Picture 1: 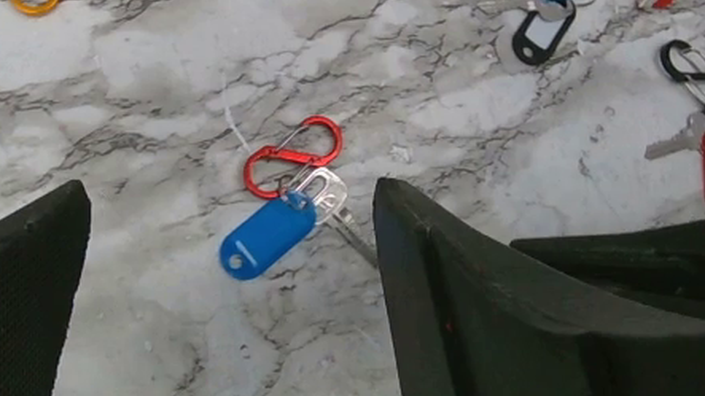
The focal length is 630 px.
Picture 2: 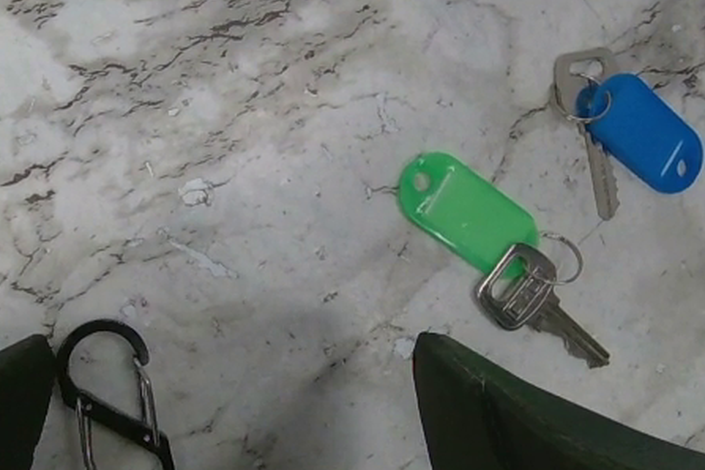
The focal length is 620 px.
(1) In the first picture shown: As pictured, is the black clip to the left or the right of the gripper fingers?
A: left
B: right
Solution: B
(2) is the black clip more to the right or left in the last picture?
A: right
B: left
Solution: B
